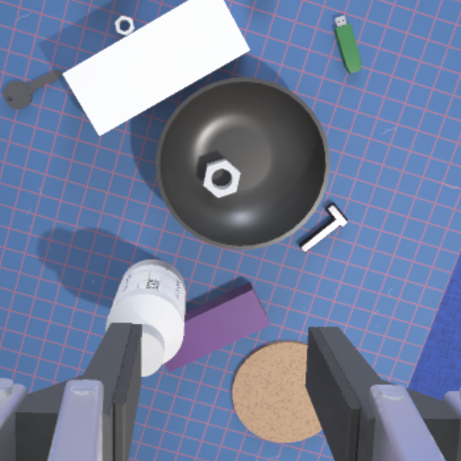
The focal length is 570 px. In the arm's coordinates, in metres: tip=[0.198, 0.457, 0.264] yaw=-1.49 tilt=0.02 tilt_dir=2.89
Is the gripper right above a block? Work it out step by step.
Block: pixel (157, 61)
Where the gripper would land: (203, 167)
Offset right in the image ≈ -0.035 m
Offset up in the image ≈ 0.080 m
Image right, in the arm's axes = (cos(yaw), sin(yaw)) = (cos(-1.49), sin(-1.49)) = (0.081, -0.997)
Image up, in the arm's axes = (-sin(yaw), cos(yaw)) = (0.997, 0.081)
Move = offset right × image right + offset up × image up = -0.035 × (0.081, -0.997) + 0.080 × (0.997, 0.081) = (0.077, 0.041) m
Target = tip + move = (0.198, 0.457) + (0.077, 0.041) = (0.275, 0.498) m
Distance to move = √(0.077² + 0.041²) = 0.087 m
Lined up (within 0.02 m)? 0.087 ≥ 0.02, so no
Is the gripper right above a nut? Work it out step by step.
Nut: pixel (224, 189)
Where the gripper would land: (203, 167)
Offset right in the image ≈ 0.017 m
Offset up in the image ≈ -0.014 m
Image right, in the arm's axes = (cos(yaw), sin(yaw)) = (cos(-1.49), sin(-1.49)) = (0.081, -0.997)
Image up, in the arm's axes = (-sin(yaw), cos(yaw)) = (0.997, 0.081)
Move = offset right × image right + offset up × image up = 0.017 × (0.081, -0.997) + (-0.014) × (0.997, 0.081) = (-0.013, -0.018) m
Target = tip + move = (0.198, 0.457) + (-0.013, -0.018) = (0.185, 0.439) m
Distance to move = √((-0.013)² + (-0.018)²) = 0.022 m
Lined up (within 0.02 m)? 0.022 ≥ 0.02, so no
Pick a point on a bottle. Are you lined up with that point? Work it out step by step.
Bottle: pixel (154, 308)
Where the gripper would land: (203, 167)
Offset right in the image ≈ -0.031 m
Offset up in the image ≈ -0.085 m
Image right, in the arm's axes = (cos(yaw), sin(yaw)) = (cos(-1.49), sin(-1.49)) = (0.081, -0.997)
Image up, in the arm's axes = (-sin(yaw), cos(yaw)) = (0.997, 0.081)
Move = offset right × image right + offset up × image up = -0.031 × (0.081, -0.997) + (-0.085) × (0.997, 0.081) = (-0.087, 0.024) m
Target = tip + move = (0.198, 0.457) + (-0.087, 0.024) = (0.111, 0.481) m
Distance to move = √((-0.087)² + 0.024²) = 0.090 m
Lined up (within 0.02 m)? 0.090 ≥ 0.02, so no
